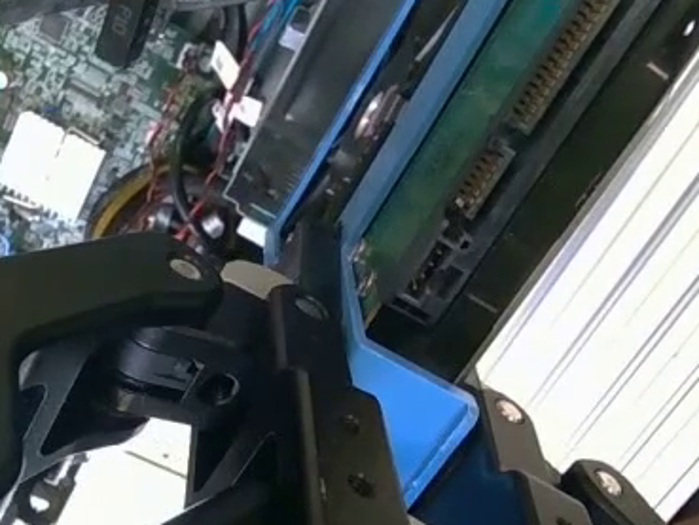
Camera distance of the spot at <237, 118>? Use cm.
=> 34.8 centimeters.
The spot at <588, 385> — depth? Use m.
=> 0.492 meters.
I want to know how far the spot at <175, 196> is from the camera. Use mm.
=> 346 millimeters.
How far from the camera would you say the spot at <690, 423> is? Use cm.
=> 51.1 centimeters.
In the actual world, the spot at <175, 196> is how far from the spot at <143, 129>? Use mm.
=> 75 millimeters.
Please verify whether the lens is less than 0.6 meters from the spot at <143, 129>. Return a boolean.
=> True
